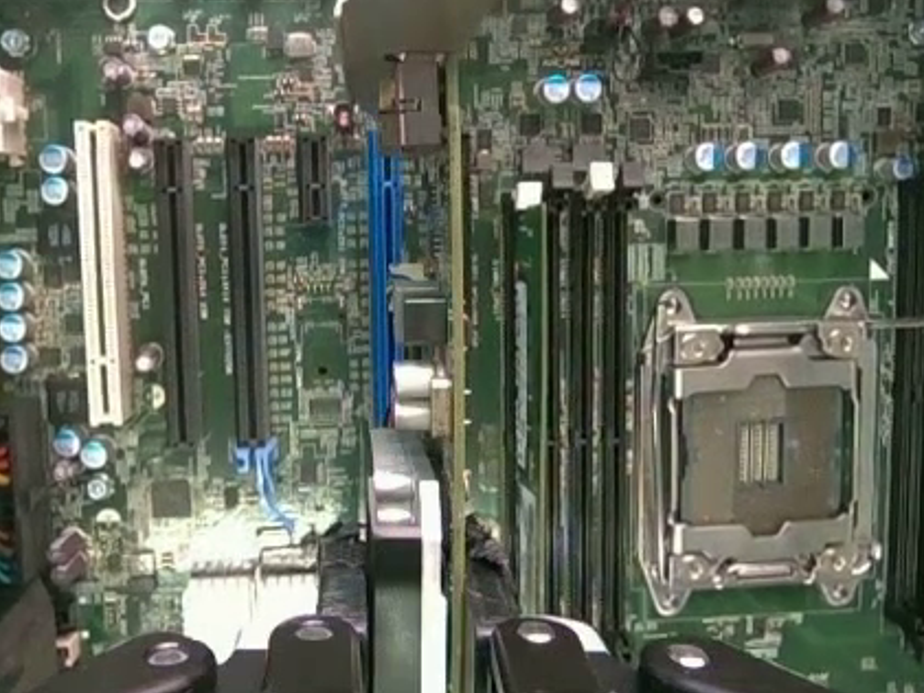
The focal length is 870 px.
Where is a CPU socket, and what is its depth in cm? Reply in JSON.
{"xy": [756, 411], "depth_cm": 26.5}
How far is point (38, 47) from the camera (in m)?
0.248
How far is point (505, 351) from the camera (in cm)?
26.2
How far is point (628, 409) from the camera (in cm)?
26.5
